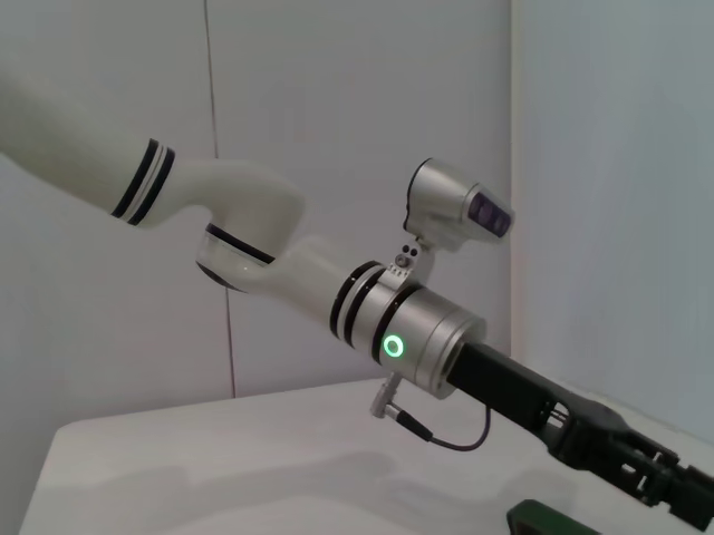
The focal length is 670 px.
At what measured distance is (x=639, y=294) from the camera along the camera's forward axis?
632mm

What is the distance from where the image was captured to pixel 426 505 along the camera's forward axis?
48.8 cm

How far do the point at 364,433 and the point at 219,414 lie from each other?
15.4 cm

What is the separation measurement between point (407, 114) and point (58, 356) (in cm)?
42.6

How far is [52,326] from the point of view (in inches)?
25.71

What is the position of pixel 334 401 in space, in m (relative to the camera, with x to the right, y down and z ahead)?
(-0.031, 0.135, 0.687)

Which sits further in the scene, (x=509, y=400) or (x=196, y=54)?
(x=196, y=54)

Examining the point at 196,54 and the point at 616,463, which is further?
the point at 196,54

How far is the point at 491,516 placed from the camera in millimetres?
472

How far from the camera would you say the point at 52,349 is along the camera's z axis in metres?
0.657

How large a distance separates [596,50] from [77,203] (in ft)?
1.675

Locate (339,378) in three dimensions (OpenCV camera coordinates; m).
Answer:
(-0.027, 0.121, 0.745)

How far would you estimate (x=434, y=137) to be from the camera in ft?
2.401

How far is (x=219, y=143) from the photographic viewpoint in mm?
666

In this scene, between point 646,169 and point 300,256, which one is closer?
point 300,256

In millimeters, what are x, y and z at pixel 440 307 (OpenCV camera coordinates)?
(44, 22, 391)

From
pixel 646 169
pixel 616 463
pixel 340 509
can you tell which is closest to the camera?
pixel 616 463

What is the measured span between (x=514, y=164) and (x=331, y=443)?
37.7cm

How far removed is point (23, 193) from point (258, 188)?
32.0 cm

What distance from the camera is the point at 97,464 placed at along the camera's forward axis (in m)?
0.573

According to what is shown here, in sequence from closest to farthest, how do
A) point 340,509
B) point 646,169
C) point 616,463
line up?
point 616,463
point 340,509
point 646,169

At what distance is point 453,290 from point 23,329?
0.443m

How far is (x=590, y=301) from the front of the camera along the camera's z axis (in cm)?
68.8
